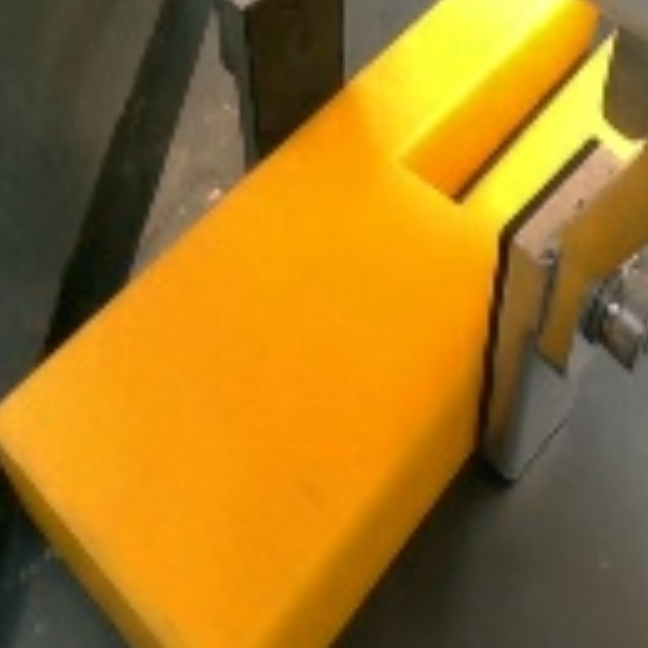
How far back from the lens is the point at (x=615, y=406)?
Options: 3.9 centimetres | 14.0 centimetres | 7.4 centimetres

14.0 centimetres

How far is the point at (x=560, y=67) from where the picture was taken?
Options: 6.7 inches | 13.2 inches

6.7 inches

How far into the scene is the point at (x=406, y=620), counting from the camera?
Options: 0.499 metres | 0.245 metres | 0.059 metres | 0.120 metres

0.120 metres

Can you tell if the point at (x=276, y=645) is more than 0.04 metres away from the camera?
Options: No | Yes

Yes

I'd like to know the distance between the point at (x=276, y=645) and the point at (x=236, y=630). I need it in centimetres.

0.6 centimetres

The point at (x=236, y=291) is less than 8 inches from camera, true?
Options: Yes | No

Yes

